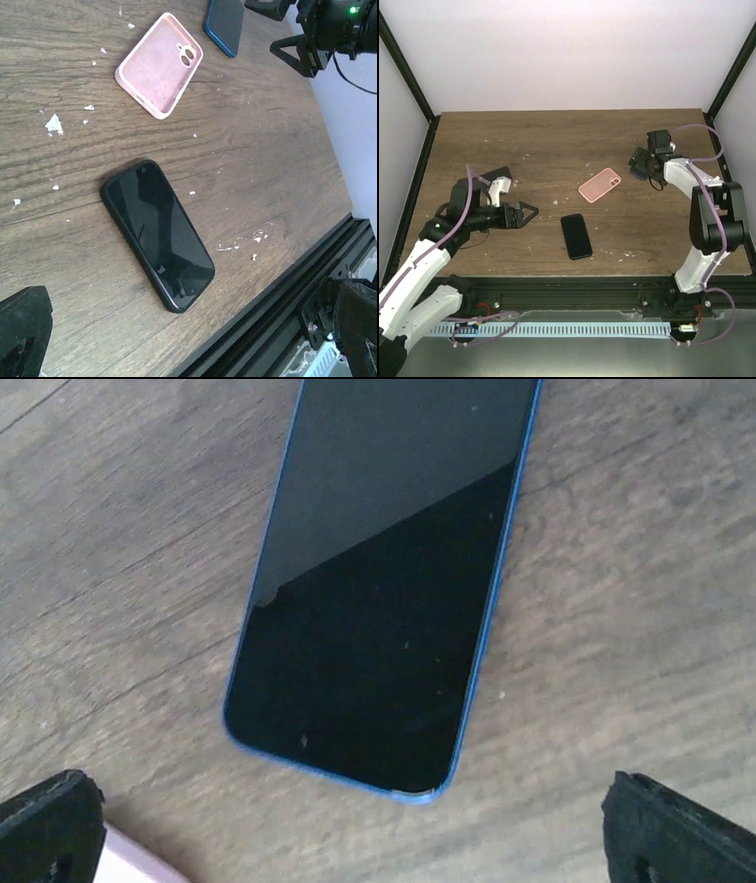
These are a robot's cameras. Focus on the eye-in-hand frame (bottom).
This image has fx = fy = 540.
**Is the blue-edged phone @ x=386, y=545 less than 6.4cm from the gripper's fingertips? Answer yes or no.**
no

